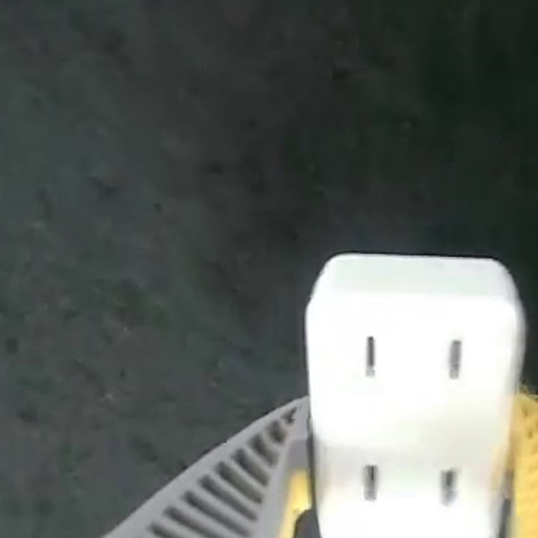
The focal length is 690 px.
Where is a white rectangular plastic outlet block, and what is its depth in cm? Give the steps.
Location: (417, 337)
Edge pixels: (312, 414), (509, 420)
Size in pixels = √((509 - 312)² + (420 - 414)²) = 197 px
Actual size ≈ 3.2 cm
Depth = focal length × actual size / size in pixels = 690 × 3.2 / 197 = 11.2 cm
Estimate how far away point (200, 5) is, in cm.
13.5
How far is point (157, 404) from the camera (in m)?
0.153
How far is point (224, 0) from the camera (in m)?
0.134
